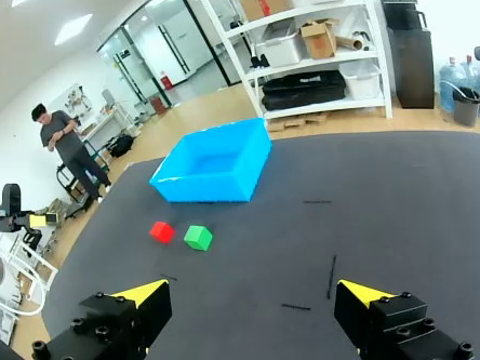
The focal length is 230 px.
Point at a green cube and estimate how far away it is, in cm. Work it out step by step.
Location: (198, 237)
Edge pixels: (185, 233), (211, 242)
Size in the image = √((211 - 185)² + (242 - 233)²) = 28 px
Actual size ≈ 4.5 cm
Distance = focal length · actual size / size in the image = 230 · 4.5 / 28 = 37.0 cm
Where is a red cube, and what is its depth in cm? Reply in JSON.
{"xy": [161, 231], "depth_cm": 40.3}
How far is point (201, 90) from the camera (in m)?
3.79
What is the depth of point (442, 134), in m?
0.33
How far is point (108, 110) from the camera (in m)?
3.73
